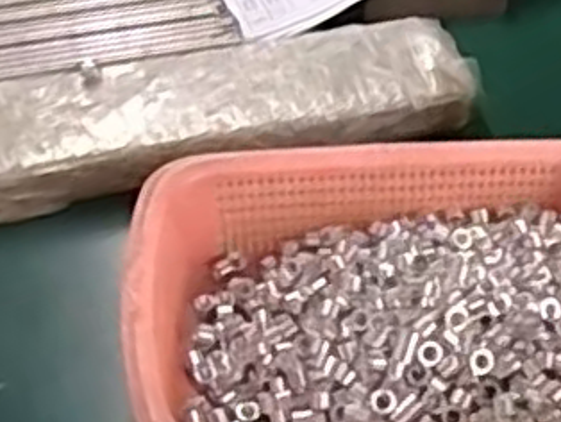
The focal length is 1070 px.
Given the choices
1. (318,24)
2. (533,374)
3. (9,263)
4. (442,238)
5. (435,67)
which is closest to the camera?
(533,374)

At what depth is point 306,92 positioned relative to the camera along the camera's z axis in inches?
28.46

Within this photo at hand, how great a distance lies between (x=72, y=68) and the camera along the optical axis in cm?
73.9

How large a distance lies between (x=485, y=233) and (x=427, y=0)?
0.286 meters

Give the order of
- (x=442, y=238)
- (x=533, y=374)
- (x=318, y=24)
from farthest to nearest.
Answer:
(x=318, y=24)
(x=442, y=238)
(x=533, y=374)

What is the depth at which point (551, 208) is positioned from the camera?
637mm

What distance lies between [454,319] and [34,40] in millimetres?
379

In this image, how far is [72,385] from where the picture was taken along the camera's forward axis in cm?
58.2

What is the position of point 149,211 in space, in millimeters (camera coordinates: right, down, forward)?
(-71, 0, 582)

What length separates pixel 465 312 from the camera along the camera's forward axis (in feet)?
1.805

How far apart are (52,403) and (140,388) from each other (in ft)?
0.336

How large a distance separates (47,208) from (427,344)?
27.7cm

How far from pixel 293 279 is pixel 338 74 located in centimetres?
19.3

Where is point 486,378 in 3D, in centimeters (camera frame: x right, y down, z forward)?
(10.4, 8.4, 54.0)

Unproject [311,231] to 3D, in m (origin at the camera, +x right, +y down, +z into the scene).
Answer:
(0.019, 0.012, 0.636)

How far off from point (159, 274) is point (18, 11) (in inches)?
11.61

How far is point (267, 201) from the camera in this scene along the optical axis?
628 millimetres

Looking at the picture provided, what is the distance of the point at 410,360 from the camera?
1.756 feet

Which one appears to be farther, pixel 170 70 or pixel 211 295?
pixel 170 70

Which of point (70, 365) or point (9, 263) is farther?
point (9, 263)

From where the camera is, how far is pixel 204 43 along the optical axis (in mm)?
766

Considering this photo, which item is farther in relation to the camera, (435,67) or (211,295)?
(435,67)

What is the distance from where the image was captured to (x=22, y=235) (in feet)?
2.248
